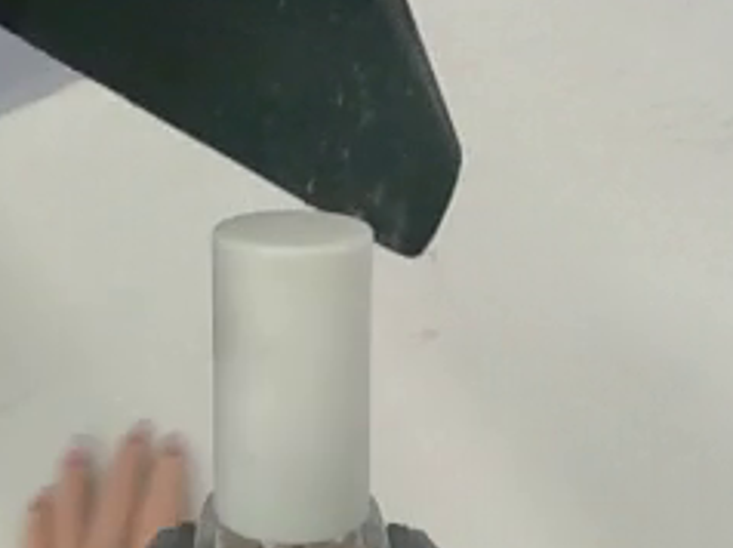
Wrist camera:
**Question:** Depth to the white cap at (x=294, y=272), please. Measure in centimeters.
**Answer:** About 11.4cm.

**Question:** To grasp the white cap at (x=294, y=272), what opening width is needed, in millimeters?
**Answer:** About 15mm.

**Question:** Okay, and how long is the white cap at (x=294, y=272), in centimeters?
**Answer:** About 3.3cm.

